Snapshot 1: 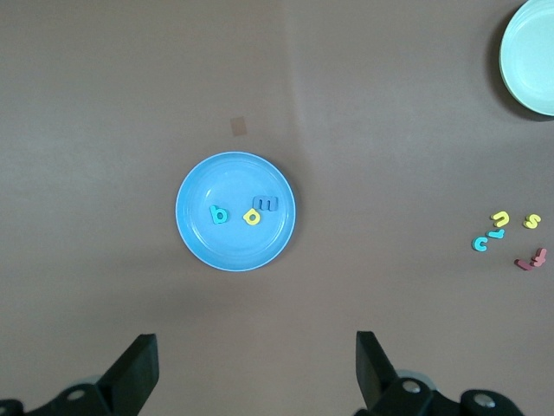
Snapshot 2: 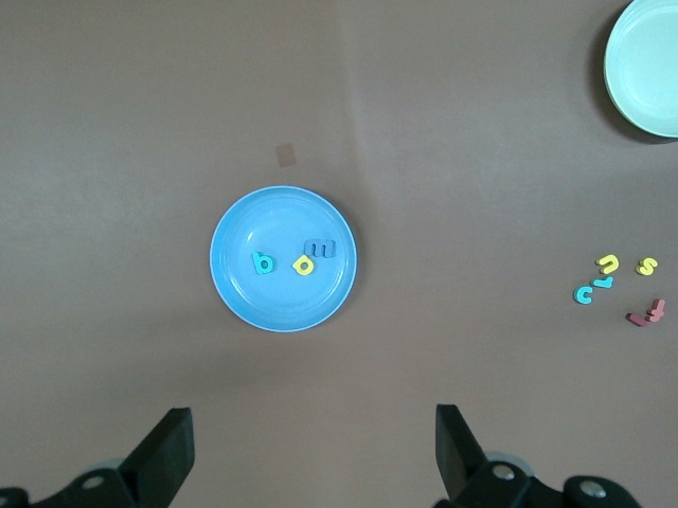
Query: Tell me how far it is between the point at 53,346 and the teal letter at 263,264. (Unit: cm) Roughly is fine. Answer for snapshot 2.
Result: about 33 centimetres
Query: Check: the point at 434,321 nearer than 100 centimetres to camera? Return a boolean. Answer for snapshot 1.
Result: true
